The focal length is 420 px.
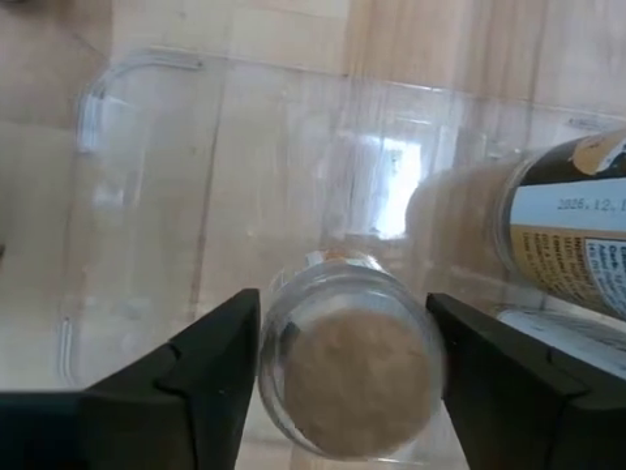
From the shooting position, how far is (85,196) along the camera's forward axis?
0.528ft

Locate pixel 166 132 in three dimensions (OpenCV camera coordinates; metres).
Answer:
(-0.056, -0.039, 0.161)

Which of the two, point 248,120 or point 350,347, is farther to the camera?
point 248,120

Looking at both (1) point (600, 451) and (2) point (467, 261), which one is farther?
(2) point (467, 261)

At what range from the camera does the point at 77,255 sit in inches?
6.38

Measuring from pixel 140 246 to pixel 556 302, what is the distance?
168mm

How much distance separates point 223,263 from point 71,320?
2.52 inches

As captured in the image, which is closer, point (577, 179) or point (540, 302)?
point (577, 179)

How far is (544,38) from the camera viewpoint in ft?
0.551

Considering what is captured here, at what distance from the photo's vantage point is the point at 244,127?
0.163 m

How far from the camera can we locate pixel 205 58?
6.32 inches

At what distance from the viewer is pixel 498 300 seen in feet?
0.566

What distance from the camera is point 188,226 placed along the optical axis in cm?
16.4

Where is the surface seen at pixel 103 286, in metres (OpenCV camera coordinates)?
(-0.082, 0.020, 0.163)

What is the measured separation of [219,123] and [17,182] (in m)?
0.080

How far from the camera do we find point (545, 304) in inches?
6.81

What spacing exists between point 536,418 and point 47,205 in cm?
17.1

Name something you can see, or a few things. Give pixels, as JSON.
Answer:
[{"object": "clear tub", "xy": [149, 170]}]
